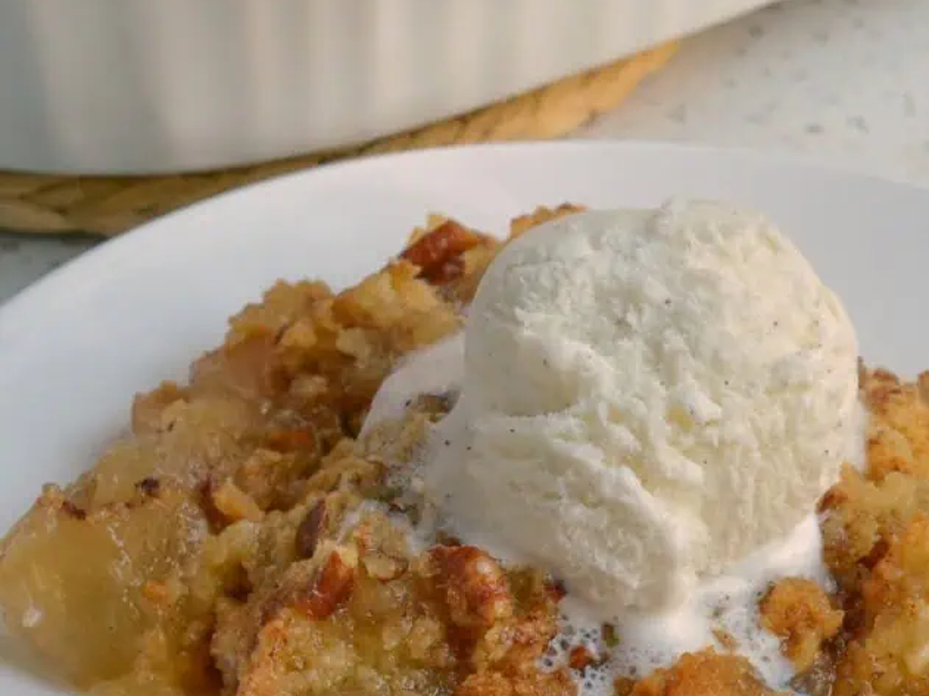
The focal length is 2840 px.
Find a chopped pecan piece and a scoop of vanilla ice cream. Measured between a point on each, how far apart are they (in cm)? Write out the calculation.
Chopped pecan piece: at (471, 587), depth ≈ 44.0 cm
Scoop of vanilla ice cream: at (647, 400), depth ≈ 44.2 cm
Gap in the image plane ≈ 4.0 cm
Depth gap = 44.2 - 44.0 = 0.2 cm
Straight-line distance = sqrt(gap in the image plane^2 + depth gap^2) = sqrt(4.0^2 + 0.2^2) = 4.0 cm
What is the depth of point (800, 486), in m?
0.454
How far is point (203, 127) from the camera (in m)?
0.580
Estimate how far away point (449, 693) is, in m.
0.443
